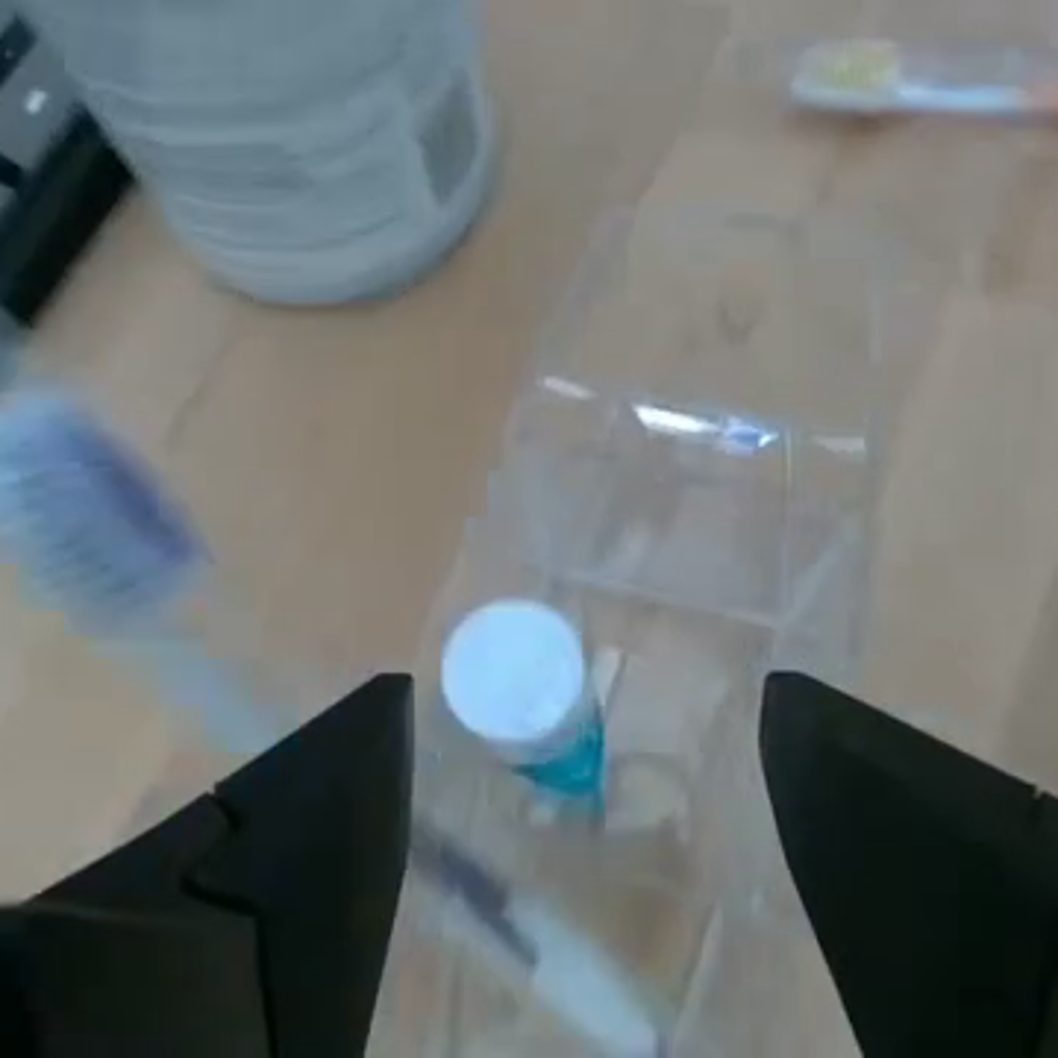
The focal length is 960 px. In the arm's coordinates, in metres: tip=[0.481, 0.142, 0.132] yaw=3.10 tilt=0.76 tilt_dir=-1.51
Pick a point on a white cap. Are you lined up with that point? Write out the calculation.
White cap: pixel (509, 650)
Where the gripper would land, going straight down: (593, 833)
Offset right in the image ≈ -0.012 m
Offset up in the image ≈ 0.017 m
Image right, in the arm's axes = (cos(yaw), sin(yaw)) = (cos(3.10), sin(3.10)) = (-0.999, 0.042)
Image up, in the arm's axes = (-sin(yaw), cos(yaw)) = (-0.042, -0.999)
Move = offset right · image right + offset up · image up = -0.012 · (-0.999, 0.042) + 0.017 · (-0.042, -0.999) = (0.011, -0.017) m
New position = tip + move = (0.481, 0.142) + (0.011, -0.017) = (0.492, 0.125) m
Distance to move = √(0.011² + (-0.017)²) = 0.02025 m
Lined up (within 0.02 m)? 0.02025 ≥ 0.02, so no
